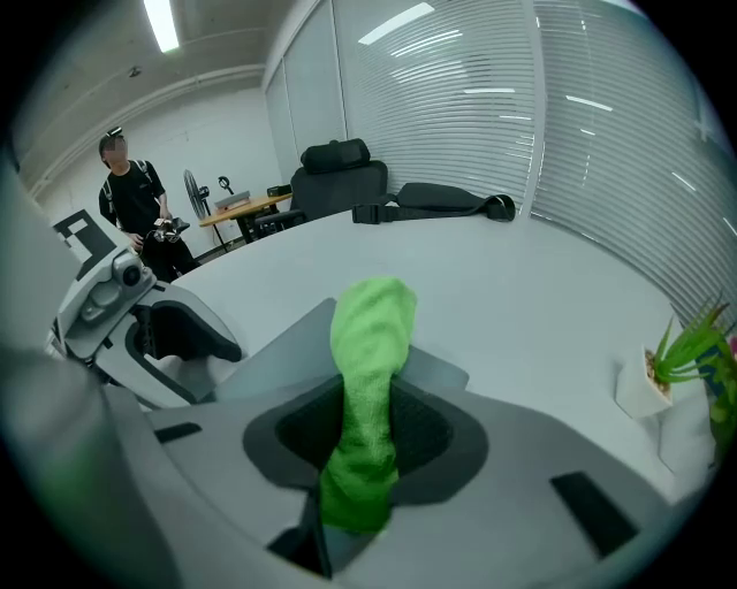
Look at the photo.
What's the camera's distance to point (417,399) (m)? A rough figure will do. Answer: The estimated depth of point (417,399) from the camera is 0.07 metres.
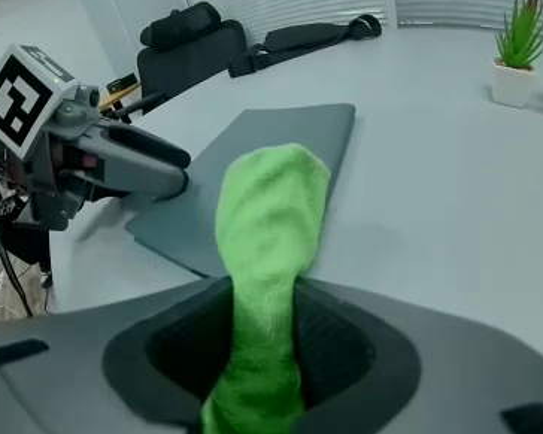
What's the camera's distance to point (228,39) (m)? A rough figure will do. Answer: The estimated depth of point (228,39) from the camera is 0.84 metres.
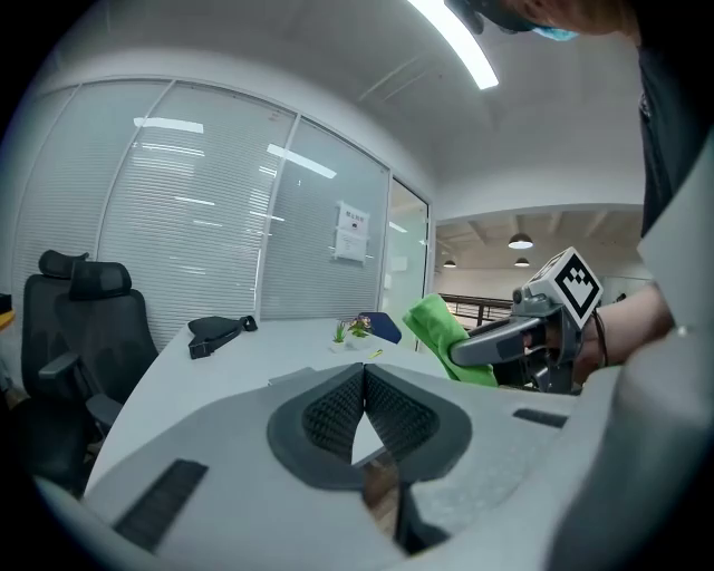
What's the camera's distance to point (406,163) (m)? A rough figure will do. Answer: The estimated depth of point (406,163) from the camera is 1.88 metres.
